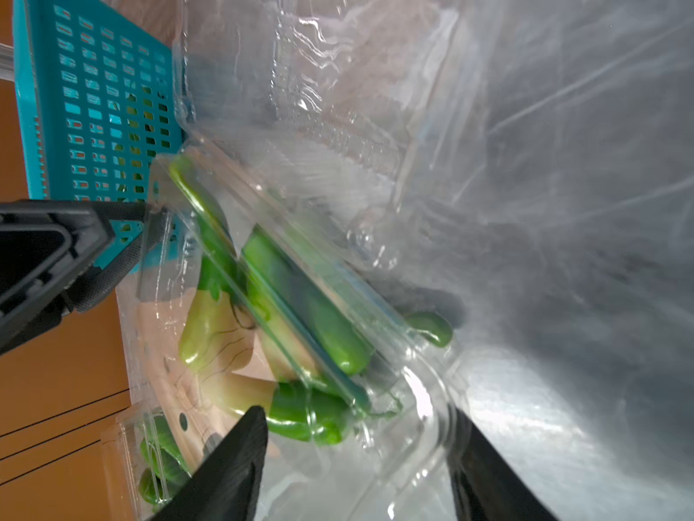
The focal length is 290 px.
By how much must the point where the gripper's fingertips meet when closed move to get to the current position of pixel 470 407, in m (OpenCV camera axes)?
(0.051, 0.011, 0.032)

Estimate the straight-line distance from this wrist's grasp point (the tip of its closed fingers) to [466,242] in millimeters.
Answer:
78

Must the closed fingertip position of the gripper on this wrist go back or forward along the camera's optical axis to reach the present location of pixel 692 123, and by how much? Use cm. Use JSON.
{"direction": "back", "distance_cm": 1.9}

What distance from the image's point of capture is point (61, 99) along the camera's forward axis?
222 millimetres

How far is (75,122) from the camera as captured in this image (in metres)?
0.231

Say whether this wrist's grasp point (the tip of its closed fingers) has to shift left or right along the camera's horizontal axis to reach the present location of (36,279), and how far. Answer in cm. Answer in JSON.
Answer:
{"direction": "left", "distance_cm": 13.2}

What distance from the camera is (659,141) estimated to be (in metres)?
0.081

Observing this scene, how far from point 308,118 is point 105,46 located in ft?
0.684

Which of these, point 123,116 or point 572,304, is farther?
point 123,116

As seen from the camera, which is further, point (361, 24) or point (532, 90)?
point (361, 24)

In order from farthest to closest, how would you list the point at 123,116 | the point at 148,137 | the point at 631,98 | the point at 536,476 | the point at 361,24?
1. the point at 148,137
2. the point at 123,116
3. the point at 361,24
4. the point at 536,476
5. the point at 631,98

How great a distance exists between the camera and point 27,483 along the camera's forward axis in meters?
0.538

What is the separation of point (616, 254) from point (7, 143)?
2.915 feet

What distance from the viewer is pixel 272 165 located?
20.8 centimetres

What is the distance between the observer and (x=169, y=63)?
29.4 cm

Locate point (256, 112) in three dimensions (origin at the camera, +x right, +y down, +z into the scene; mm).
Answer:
(-67, -102, 216)

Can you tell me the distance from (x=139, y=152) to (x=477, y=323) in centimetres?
31.2

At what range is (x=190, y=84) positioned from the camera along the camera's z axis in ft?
0.939

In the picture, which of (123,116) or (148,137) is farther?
(148,137)

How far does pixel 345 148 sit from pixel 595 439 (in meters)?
0.157

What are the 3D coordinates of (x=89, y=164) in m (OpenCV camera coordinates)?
(-0.208, -0.073, 0.240)

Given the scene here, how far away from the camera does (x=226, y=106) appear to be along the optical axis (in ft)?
0.801

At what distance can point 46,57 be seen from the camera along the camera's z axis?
214 millimetres

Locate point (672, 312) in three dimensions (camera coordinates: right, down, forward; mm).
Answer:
(96, 14, 83)

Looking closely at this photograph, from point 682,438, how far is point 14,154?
0.907 meters

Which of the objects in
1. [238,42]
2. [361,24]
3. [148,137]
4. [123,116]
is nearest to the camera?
[361,24]

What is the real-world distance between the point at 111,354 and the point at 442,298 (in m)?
0.745
